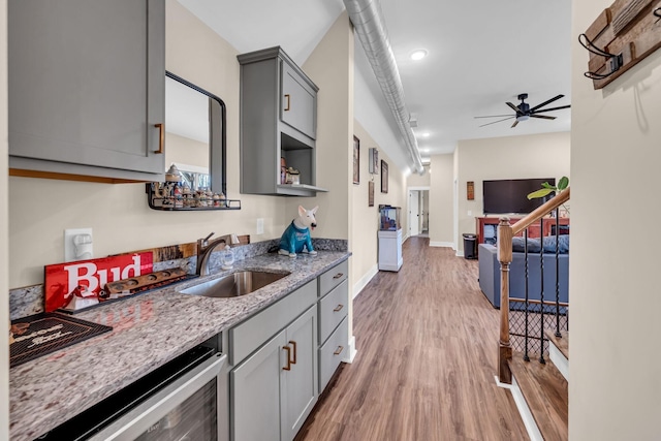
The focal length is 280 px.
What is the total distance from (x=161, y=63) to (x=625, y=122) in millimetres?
1581

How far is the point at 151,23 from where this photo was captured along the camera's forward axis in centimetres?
108

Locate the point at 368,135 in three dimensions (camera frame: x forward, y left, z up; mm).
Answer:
(4879, -648, 1457)

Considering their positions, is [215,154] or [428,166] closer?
[215,154]

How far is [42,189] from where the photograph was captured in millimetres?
1005

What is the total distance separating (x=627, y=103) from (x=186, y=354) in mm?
1508

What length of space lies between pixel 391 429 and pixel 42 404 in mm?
1659

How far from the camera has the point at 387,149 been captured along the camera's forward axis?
22.5ft

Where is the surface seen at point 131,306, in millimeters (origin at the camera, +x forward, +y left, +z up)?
(1087, 762, -328)

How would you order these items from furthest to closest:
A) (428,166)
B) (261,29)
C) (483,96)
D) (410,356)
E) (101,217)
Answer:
(428,166) → (483,96) → (410,356) → (261,29) → (101,217)

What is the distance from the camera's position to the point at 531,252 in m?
3.24

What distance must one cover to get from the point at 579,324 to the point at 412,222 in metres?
11.7

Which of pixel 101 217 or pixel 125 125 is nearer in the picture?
pixel 125 125

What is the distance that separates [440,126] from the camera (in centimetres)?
606

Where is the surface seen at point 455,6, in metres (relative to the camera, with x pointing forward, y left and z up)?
(2.47, -1.09, 1.86)

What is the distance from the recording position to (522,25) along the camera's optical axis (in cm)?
274

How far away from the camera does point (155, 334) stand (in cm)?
85

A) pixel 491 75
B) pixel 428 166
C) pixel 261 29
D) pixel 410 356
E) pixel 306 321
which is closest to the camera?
pixel 306 321

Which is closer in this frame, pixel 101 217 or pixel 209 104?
pixel 101 217

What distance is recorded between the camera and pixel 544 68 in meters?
3.60

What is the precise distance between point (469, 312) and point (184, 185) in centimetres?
335

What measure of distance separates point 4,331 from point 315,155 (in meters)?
2.12

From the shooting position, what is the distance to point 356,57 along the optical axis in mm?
3109
